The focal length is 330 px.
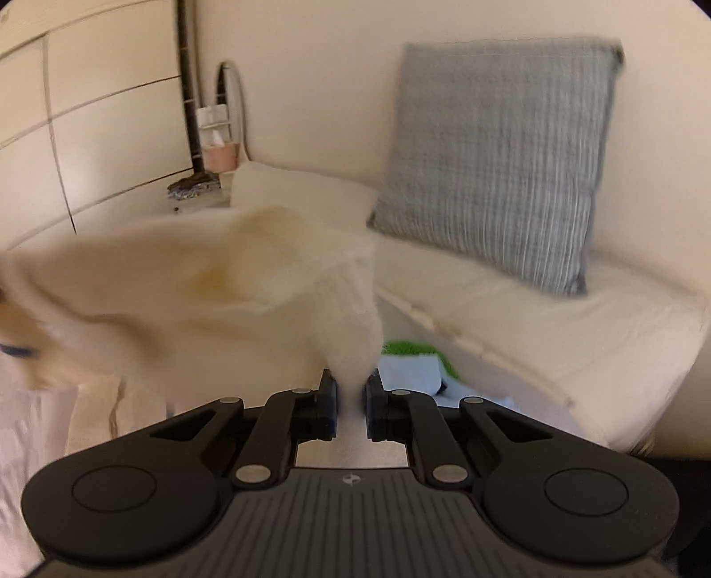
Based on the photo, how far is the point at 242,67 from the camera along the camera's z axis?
1112mm

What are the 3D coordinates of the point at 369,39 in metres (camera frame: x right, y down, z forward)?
(0.040, -0.618, 0.600)

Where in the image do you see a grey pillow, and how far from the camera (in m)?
[498,160], 0.395 m

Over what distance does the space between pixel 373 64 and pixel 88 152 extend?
6.101ft

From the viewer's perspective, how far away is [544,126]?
1.113 ft

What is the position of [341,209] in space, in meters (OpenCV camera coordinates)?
(-0.022, -0.204, 0.710)

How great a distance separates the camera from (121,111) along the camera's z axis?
139.8cm

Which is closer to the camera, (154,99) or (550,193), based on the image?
(550,193)

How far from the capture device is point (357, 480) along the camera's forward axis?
0.183 ft

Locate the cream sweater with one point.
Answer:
(187, 289)

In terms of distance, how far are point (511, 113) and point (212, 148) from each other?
136.9cm

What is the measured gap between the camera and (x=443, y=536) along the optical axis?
4.1 cm

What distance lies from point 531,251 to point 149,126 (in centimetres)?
215.7

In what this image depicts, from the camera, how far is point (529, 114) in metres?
0.346

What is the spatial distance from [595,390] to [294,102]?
1087 mm

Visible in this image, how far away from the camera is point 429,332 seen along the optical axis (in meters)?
0.463

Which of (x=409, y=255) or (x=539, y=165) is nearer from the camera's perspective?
(x=539, y=165)

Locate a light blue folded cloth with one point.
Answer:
(409, 373)

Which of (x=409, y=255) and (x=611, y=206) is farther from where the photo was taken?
(x=409, y=255)

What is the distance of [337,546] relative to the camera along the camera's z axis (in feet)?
0.130
